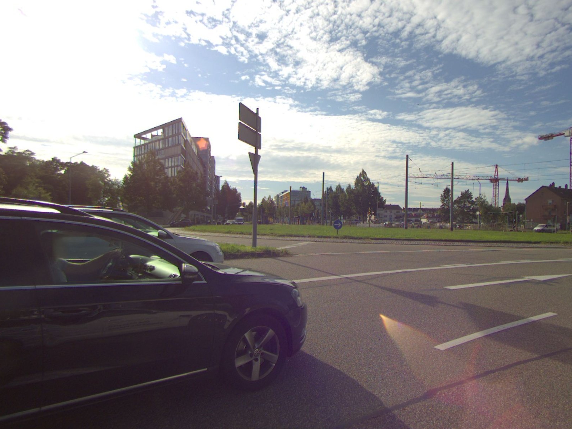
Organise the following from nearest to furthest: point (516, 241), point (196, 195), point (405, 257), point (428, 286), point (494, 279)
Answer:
point (428, 286) → point (494, 279) → point (405, 257) → point (516, 241) → point (196, 195)

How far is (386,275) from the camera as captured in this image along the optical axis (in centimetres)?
868

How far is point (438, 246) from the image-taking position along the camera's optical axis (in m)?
16.3

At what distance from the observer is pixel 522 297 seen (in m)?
6.59

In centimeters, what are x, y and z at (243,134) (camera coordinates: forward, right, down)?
(1227, -148, -267)

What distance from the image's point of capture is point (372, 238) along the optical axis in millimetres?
19896

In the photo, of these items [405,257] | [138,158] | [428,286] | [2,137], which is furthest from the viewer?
[138,158]

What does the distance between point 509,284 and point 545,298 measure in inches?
46.6

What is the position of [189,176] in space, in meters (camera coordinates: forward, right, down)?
(68.65, -18.73, -7.13)

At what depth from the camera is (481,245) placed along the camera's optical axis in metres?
17.0

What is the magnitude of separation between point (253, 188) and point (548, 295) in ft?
30.0

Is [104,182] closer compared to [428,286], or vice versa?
[428,286]

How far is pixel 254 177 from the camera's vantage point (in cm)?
1290

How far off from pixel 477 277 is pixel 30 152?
310ft

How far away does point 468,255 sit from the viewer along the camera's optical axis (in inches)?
508

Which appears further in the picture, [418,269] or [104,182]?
[104,182]

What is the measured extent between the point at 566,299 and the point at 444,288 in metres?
2.05

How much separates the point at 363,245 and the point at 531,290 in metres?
9.35

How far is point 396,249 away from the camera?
1437cm

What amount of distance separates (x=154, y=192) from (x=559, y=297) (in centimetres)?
6201

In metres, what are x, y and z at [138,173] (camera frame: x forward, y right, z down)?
(60.06, -25.10, -6.61)

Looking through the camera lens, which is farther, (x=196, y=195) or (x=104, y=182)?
(x=196, y=195)

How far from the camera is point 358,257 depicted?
1182 centimetres
